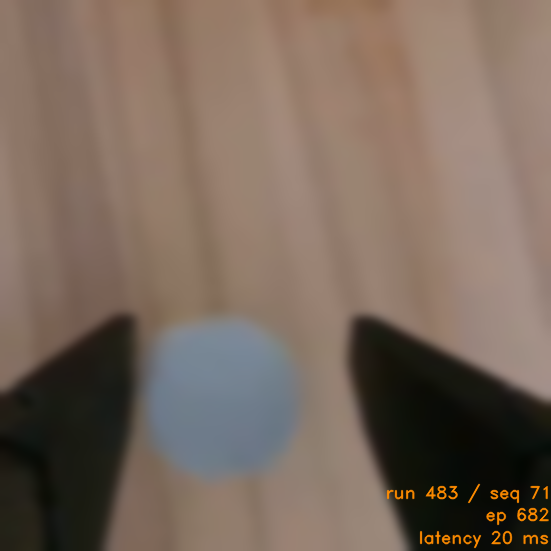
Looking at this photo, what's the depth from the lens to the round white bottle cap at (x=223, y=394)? 95 millimeters.
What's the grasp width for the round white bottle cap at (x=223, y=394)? 26 millimeters.
